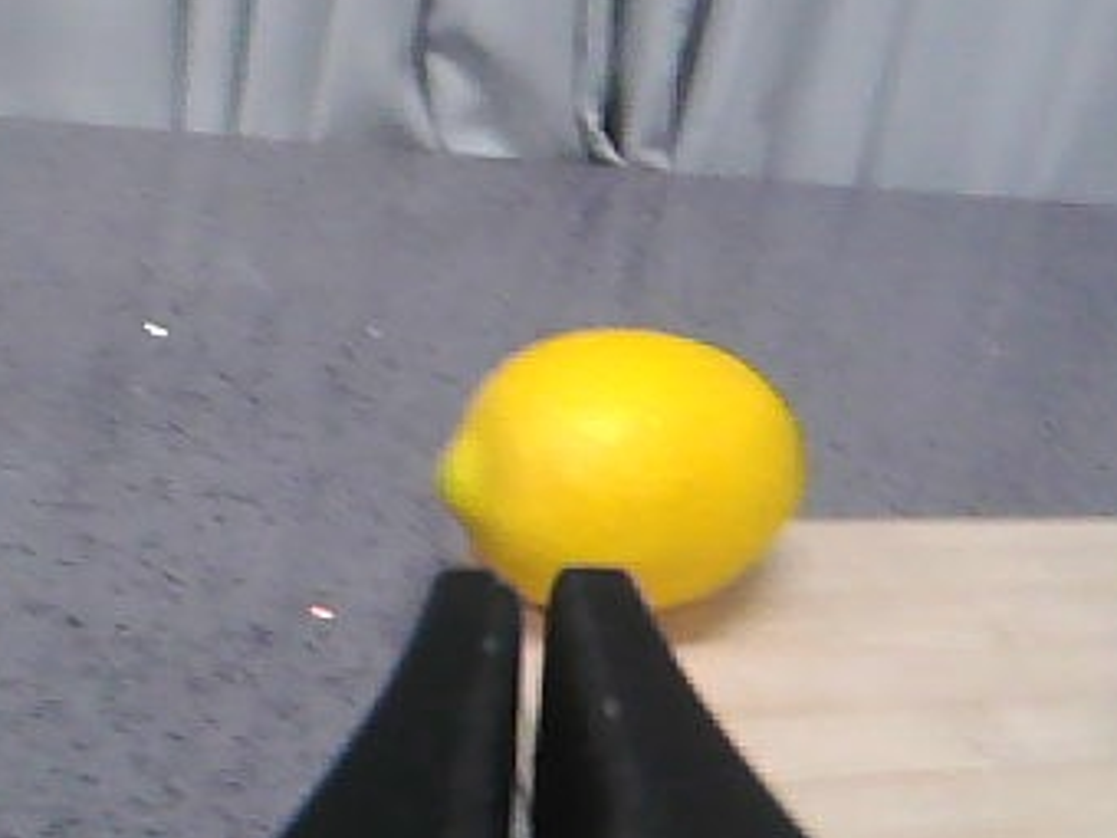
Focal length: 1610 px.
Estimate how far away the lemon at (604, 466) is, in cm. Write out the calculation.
True size ≈ 8.4 cm
Edge pixels: (442, 458), (806, 477)
Size in pixels = √((806 - 442)² + (477 - 458)²) = 364 px
Depth = focal length · true size / size in pixels = 1610 · 8.4 / 364 = 37.2 cm
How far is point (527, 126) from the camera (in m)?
0.745
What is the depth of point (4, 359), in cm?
48.1
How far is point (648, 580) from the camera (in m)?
0.350
